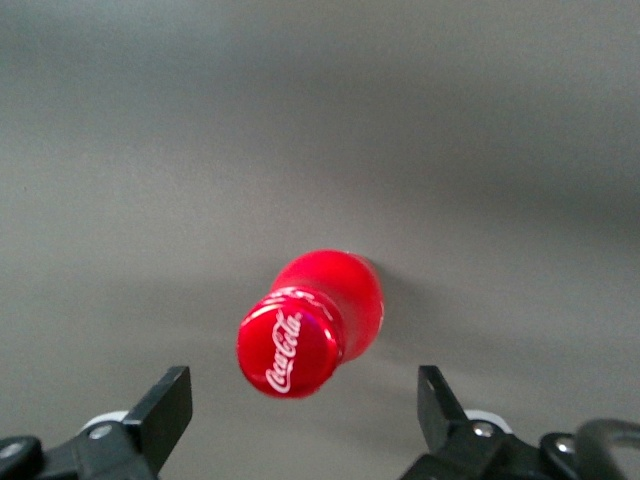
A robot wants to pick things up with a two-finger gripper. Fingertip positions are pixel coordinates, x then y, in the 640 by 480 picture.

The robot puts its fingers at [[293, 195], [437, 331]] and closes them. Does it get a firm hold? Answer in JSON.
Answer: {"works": false, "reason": "slips"}

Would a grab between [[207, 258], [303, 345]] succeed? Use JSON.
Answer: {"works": false, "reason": "finger_hits_object"}

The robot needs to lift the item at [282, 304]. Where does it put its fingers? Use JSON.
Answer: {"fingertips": [[250, 273], [362, 375]]}

